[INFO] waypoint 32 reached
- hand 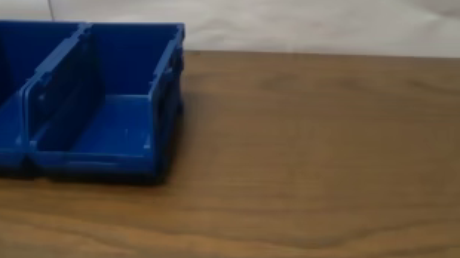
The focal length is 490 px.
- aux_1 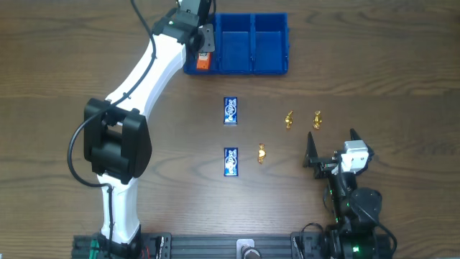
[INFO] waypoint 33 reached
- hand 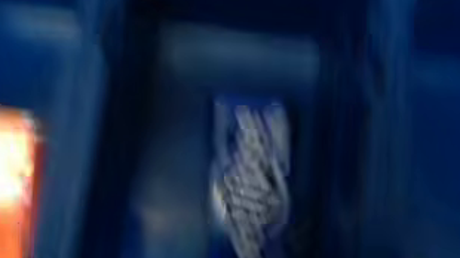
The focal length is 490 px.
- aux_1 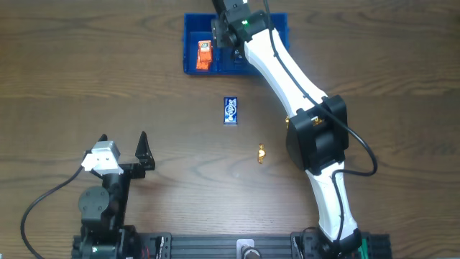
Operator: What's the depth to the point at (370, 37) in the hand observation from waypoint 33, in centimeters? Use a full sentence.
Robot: The distance from the camera to the point at (370, 37) in the hand observation from waypoint 33 is 18.1 cm.
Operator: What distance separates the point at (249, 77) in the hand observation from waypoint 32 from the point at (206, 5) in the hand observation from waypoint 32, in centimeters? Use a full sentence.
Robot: The vector from the point at (249, 77) in the hand observation from waypoint 32 to the point at (206, 5) in the hand observation from waypoint 32 has a length of 10.6 cm.
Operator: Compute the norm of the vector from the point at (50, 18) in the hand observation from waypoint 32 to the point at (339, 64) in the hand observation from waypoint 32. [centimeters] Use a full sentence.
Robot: The direct distance between the point at (50, 18) in the hand observation from waypoint 32 and the point at (339, 64) in the hand observation from waypoint 32 works out to 35.7 cm.
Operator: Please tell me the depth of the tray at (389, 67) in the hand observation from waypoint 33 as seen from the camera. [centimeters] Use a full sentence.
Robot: The tray at (389, 67) in the hand observation from waypoint 33 lies at roughly 17.2 cm from the camera.
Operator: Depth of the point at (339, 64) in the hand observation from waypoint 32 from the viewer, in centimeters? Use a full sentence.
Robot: The depth at the point at (339, 64) in the hand observation from waypoint 32 is 56.9 cm.
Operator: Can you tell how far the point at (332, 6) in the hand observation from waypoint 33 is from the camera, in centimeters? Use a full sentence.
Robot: Relative to the camera, the point at (332, 6) in the hand observation from waypoint 33 sits at a depth of 19.8 cm.
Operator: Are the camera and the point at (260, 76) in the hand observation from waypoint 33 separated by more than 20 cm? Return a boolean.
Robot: True
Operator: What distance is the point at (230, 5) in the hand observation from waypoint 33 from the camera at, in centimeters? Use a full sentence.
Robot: In camera coordinates, the point at (230, 5) in the hand observation from waypoint 33 has a depth of 20.9 cm.
